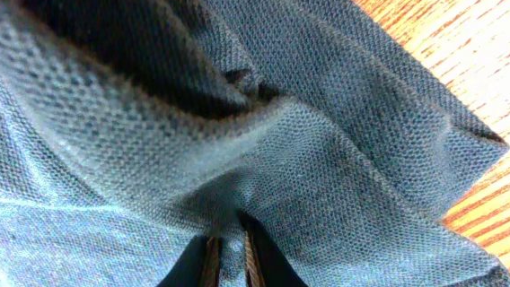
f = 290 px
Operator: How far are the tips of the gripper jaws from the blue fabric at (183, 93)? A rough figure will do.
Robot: 0.05 metres
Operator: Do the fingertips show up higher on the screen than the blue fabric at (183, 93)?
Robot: no
